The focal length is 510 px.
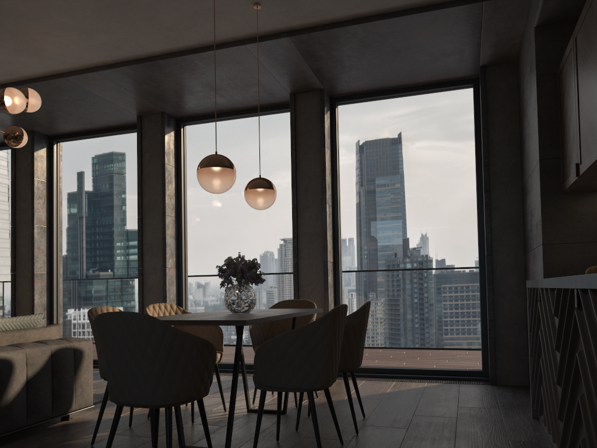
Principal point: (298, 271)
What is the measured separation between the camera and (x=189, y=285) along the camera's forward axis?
20.1 ft

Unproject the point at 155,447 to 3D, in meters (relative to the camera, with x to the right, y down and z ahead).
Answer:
(-0.78, 0.97, 2.82)

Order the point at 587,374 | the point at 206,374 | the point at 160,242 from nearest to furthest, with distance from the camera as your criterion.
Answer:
1. the point at 587,374
2. the point at 206,374
3. the point at 160,242

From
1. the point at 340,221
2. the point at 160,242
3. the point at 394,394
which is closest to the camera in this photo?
the point at 394,394

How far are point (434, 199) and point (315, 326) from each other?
311cm

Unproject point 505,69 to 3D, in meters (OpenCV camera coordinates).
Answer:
(1.95, -1.89, 4.84)

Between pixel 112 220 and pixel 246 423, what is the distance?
392 centimetres

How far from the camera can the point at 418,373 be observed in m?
5.23

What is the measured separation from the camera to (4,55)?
458 centimetres

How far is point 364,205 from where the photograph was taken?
5501mm

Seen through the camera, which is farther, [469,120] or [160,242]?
[160,242]

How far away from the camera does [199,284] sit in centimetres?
609

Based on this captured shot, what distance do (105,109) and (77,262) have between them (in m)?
2.00

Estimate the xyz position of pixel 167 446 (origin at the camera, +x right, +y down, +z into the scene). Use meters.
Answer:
(-0.60, 0.80, 2.36)

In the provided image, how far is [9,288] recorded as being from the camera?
6.99m

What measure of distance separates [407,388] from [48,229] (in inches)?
197

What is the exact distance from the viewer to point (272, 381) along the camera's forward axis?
8.88 feet

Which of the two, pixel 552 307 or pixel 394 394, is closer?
pixel 552 307

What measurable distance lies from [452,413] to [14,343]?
3.12m

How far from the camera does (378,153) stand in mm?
5467

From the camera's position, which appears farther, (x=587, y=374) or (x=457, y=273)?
(x=457, y=273)

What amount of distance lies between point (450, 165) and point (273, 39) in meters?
2.16

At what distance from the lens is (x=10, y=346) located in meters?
3.28
